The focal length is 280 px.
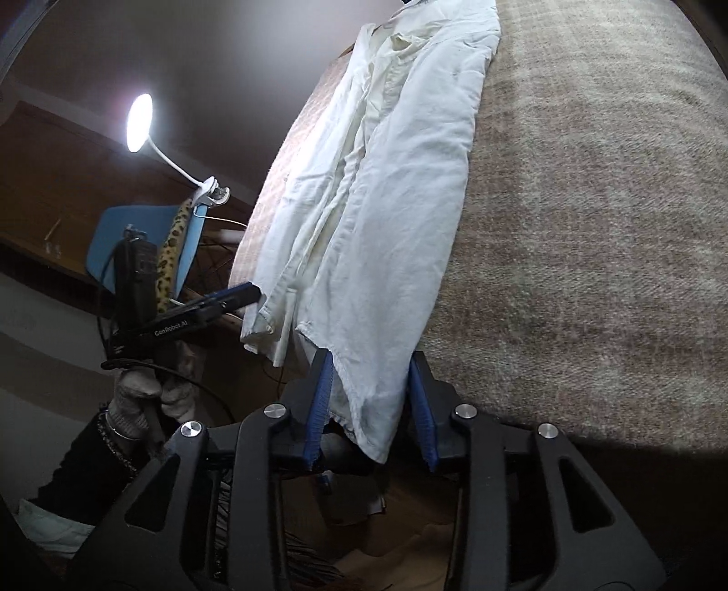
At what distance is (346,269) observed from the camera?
0.174m

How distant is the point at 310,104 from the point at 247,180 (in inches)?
46.22

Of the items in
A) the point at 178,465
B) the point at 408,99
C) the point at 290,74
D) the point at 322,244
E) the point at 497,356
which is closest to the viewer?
the point at 178,465

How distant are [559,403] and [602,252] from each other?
6.5 cm

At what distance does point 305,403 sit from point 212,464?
3.8cm

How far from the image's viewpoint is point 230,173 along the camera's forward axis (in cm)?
139.5

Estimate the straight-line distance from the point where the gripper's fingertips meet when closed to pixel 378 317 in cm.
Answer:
2.6

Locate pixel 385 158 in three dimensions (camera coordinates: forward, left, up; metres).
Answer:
(0.171, -0.013, 0.084)

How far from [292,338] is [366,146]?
0.179m

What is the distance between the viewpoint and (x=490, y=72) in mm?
148

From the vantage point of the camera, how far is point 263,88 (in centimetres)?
71.8

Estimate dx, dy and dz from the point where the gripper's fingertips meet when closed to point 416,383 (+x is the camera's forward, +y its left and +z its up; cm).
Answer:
(-2.9, -1.8, 0.0)

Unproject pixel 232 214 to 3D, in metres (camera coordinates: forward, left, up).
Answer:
(1.477, 0.783, 0.426)

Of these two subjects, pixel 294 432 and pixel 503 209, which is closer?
pixel 294 432

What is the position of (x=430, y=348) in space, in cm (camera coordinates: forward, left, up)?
(13.1, -3.2, -3.0)

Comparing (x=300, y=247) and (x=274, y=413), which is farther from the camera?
(x=300, y=247)

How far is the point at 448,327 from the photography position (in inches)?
5.02

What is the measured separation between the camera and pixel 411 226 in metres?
0.147

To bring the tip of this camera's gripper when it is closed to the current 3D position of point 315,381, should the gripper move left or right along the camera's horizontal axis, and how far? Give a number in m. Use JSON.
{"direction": "left", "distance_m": 0.019}

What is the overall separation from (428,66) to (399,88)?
0.060 m

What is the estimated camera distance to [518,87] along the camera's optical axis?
0.422 feet

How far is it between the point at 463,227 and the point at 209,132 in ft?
4.422

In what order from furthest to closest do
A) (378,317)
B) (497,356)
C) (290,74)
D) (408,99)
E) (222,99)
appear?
(222,99)
(290,74)
(408,99)
(378,317)
(497,356)

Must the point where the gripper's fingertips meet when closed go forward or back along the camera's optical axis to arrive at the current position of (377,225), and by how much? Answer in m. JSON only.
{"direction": "forward", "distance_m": 0.032}

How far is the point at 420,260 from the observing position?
14.1 cm

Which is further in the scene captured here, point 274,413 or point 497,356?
point 497,356

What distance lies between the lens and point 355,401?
13.1 centimetres
